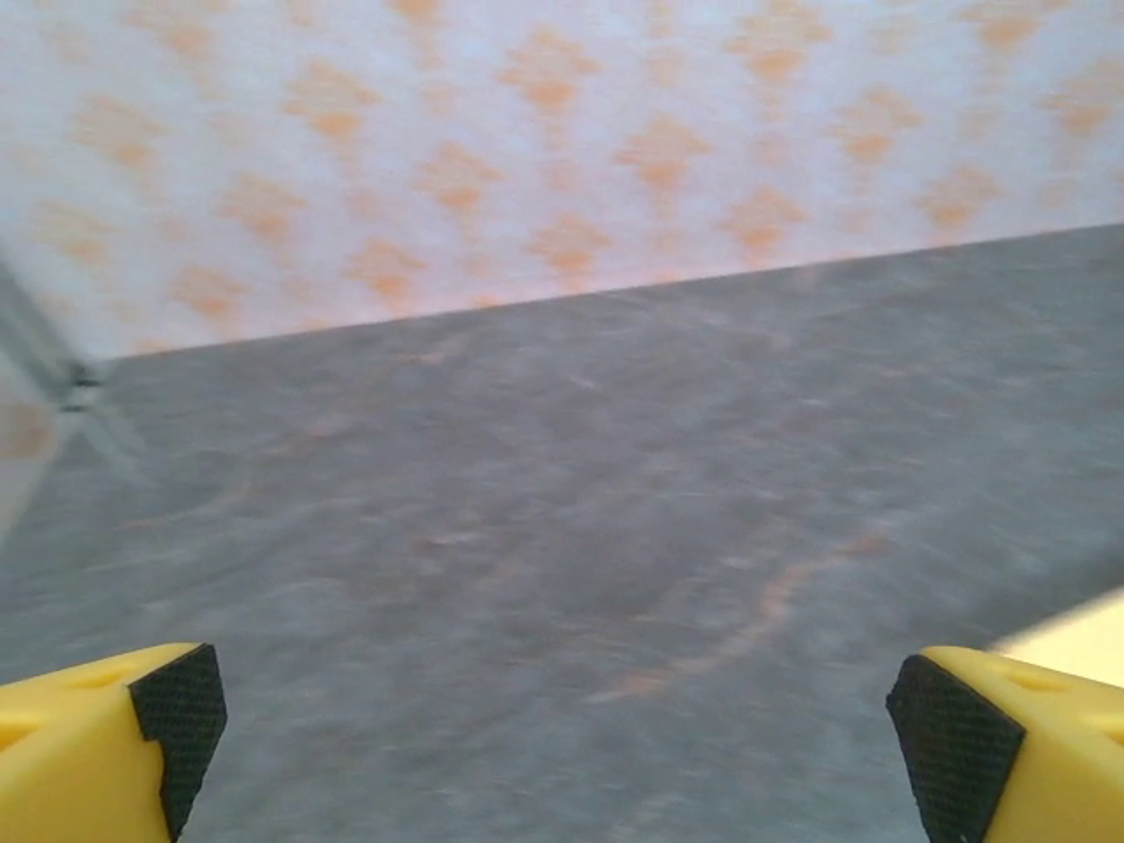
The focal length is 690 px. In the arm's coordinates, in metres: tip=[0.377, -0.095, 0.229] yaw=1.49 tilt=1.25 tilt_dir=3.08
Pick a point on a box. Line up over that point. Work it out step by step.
Box: pixel (1080, 629)
Spot straight below the gripper: below the image
Error right in the image: about 0.189 m
Error up in the image: about 0.095 m
Image right, in the arm's axes = (cos(yaw), sin(yaw)) = (cos(1.49), sin(1.49)) = (0.081, 0.997)
Image up, in the arm's axes = (-sin(yaw), cos(yaw)) = (-0.997, 0.081)
Move = error right * image right + error up * image up = 0.189 * (0.081, 0.997) + 0.095 * (-0.997, 0.081) = (-0.079, 0.196) m
New position = tip + move = (0.377, -0.095) + (-0.079, 0.196) = (0.298, 0.101) m
Length of the move = sqrt((-0.079)^2 + 0.196^2) = 0.211 m
Lined up before the move (within 0.02 m)? 0.211 >= 0.02, so no
